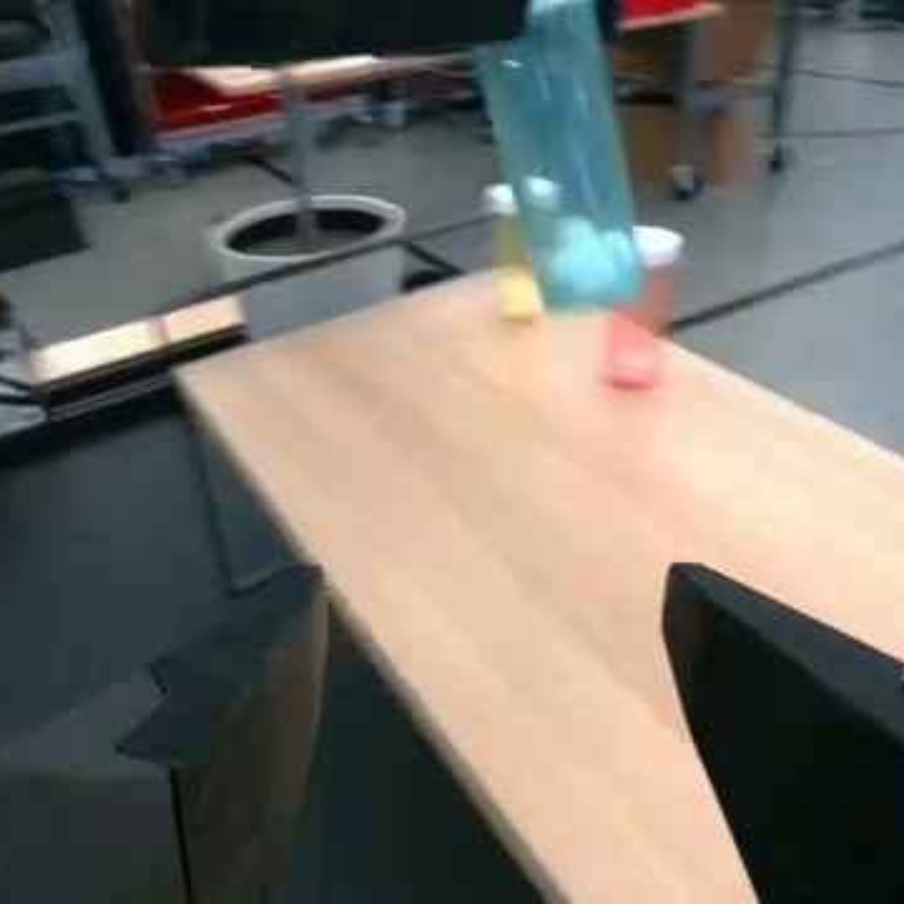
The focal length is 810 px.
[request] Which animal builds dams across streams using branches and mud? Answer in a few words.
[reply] The beaver
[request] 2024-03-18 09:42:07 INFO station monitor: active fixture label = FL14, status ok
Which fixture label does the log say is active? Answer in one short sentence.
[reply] The active fixture label is FL14.
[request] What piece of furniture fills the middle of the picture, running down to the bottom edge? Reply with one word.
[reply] Table
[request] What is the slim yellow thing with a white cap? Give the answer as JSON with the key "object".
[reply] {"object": "bottle"}
[request] How far forward until the jaws are level with the teal bottle at pixel x=563, y=156? Answer in a sentence.
[reply] Depth-wise, along the approach, the teal bottle at pixel x=563, y=156 lies in front of the fingers by 2.7 inches.
[request] how much to nudge the hand left or right for the teal bottle at pixel x=563, y=156
Answer in a sentence.
[reply] Compared with the fingertips, the teal bottle at pixel x=563, y=156 sits off to the side by 0.7 inches to the right.
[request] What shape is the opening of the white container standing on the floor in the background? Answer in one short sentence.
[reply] The opening is round.
